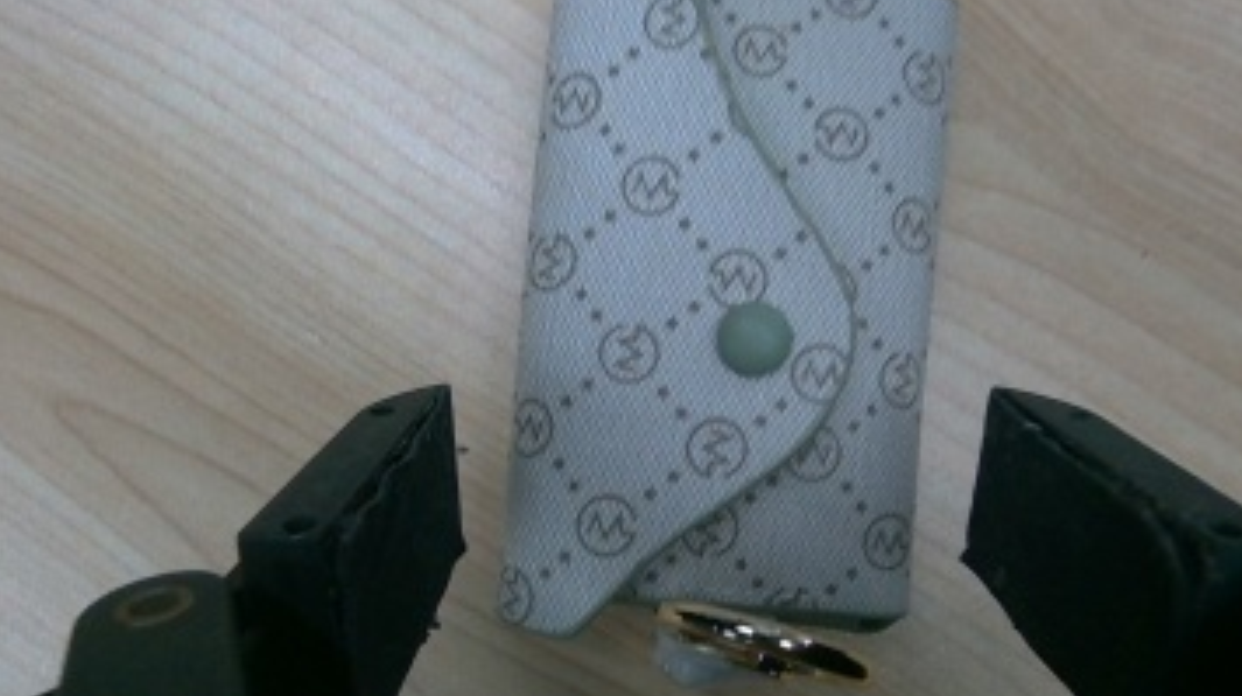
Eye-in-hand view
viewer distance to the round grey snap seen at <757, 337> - 4 in
